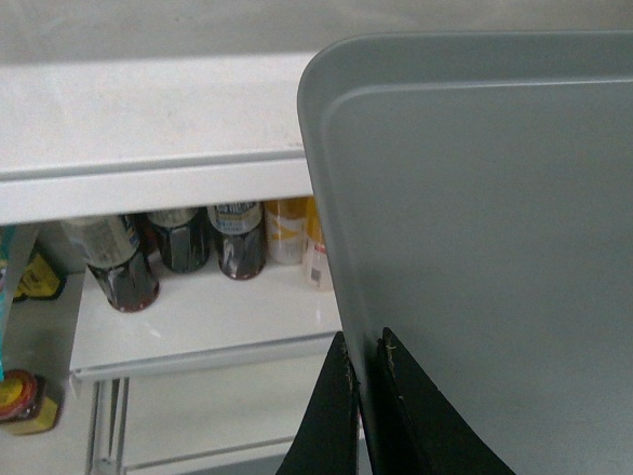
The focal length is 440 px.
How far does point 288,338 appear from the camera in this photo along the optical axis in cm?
57.6

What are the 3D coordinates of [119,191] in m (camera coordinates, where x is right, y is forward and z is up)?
(-0.132, 0.294, 0.031)

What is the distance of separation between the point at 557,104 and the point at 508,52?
2.8 centimetres

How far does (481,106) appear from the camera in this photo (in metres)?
0.16

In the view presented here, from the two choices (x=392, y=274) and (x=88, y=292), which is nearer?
(x=392, y=274)

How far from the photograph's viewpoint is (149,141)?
313 millimetres

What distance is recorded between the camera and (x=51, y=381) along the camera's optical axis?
2.083 ft

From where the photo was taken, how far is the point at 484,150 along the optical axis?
145 millimetres

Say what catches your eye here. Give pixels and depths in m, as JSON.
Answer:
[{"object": "jar", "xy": [13, 399], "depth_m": 0.563}]

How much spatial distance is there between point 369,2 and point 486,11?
0.443ft

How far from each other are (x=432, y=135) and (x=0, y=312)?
0.48m

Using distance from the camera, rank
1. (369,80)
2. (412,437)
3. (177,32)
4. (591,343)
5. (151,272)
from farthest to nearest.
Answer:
(151,272)
(177,32)
(369,80)
(591,343)
(412,437)

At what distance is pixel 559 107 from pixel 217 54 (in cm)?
31.6

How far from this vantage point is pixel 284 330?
1.881 ft

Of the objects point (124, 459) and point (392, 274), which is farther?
point (124, 459)

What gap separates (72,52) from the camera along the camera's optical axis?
15.33 inches

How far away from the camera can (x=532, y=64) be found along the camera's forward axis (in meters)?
0.16

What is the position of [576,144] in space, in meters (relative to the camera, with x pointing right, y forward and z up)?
(0.091, 0.152, 0.033)
